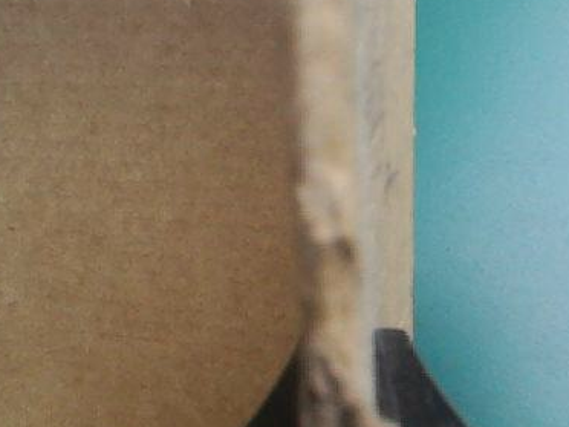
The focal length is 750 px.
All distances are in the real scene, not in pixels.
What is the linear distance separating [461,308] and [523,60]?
5.32 inches

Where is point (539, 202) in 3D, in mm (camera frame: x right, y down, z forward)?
(125, -5, 364)

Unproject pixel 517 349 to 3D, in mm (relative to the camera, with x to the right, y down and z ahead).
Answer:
(108, 63, 347)

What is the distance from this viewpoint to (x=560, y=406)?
13.20 inches

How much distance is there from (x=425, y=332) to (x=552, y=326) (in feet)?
0.193

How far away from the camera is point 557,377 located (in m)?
0.339

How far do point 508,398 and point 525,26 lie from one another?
7.55 inches

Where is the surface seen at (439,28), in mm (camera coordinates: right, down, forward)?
(84, -101, 403)

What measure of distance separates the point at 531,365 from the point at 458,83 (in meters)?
0.148

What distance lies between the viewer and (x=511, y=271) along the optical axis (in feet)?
1.174

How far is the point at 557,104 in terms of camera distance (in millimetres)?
375

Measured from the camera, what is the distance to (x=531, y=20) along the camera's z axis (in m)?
0.391

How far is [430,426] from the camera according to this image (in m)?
0.090

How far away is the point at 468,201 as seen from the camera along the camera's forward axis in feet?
1.221

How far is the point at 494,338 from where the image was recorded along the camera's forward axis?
351 millimetres

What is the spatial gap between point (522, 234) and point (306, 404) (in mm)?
290

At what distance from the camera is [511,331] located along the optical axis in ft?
1.148
